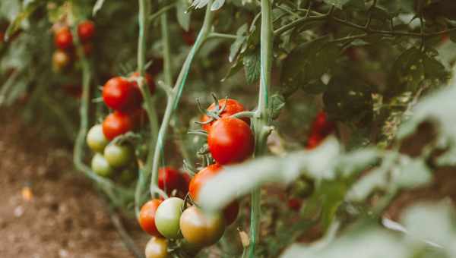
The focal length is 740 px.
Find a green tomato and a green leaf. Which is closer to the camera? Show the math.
Green tomato: at (201, 227), depth ≈ 93.4 cm
Green leaf: at (308, 66), depth ≈ 106.1 cm
Comparison: 93.4 < 106.1
Closer to the camera: green tomato
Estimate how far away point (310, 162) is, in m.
0.649
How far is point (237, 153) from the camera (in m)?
0.896
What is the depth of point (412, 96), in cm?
118.4
